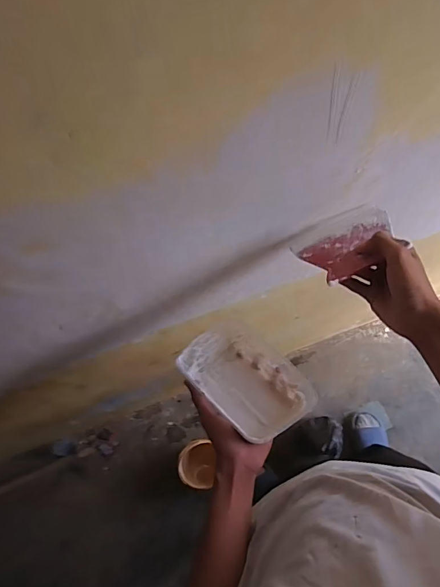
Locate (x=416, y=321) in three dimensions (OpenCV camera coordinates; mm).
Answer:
(217, 34, 452)

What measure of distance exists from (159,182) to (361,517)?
0.381 meters

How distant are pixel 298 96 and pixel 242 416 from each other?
0.366 meters

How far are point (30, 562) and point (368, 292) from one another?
1.531m

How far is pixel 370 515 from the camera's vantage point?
38.7cm

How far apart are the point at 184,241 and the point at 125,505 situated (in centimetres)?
124.5

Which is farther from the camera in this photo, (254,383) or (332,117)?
(254,383)

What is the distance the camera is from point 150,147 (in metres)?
0.371

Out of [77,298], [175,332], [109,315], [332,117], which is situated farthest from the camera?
[175,332]

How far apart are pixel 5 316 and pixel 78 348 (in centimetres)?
20.6

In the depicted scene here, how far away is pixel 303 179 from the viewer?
477 millimetres

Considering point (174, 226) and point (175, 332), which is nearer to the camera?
point (174, 226)

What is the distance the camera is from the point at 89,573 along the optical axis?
1339mm

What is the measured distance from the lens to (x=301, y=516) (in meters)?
0.428

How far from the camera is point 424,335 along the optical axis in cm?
44.8

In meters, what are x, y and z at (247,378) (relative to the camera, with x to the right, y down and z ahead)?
(0.041, 0.127, 0.593)

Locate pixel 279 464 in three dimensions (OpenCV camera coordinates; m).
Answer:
(0.199, 0.582, 1.320)

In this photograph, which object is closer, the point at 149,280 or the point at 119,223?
the point at 119,223

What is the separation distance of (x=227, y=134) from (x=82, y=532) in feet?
4.858

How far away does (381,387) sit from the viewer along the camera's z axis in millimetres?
1517

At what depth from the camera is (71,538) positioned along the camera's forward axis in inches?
54.57

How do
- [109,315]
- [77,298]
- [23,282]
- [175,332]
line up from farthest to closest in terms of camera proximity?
[175,332]
[109,315]
[77,298]
[23,282]

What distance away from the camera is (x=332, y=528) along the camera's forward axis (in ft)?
1.244
